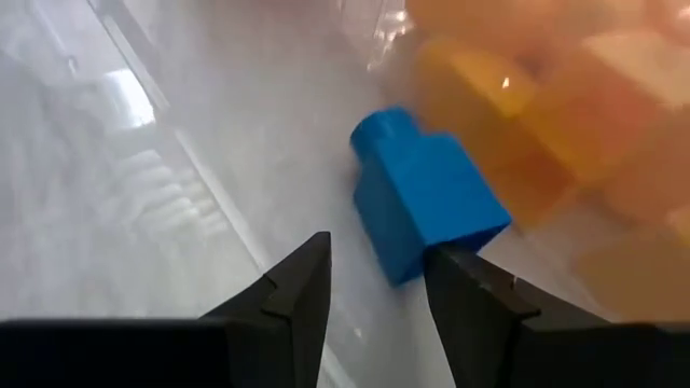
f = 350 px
| gap fingertips the lone blue block at (427, 194) | 2.4 cm |
